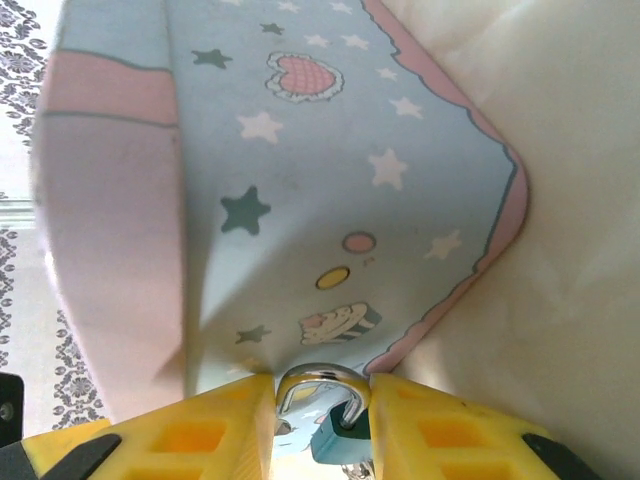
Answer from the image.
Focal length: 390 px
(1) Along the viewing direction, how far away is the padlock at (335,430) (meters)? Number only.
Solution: 0.109
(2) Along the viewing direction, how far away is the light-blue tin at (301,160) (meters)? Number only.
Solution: 0.062
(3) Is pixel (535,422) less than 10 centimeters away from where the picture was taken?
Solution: Yep
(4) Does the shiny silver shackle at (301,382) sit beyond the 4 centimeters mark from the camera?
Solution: Yep
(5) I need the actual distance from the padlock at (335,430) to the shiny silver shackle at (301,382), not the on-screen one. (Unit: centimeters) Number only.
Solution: 2.9
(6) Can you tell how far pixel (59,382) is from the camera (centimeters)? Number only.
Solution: 62.0
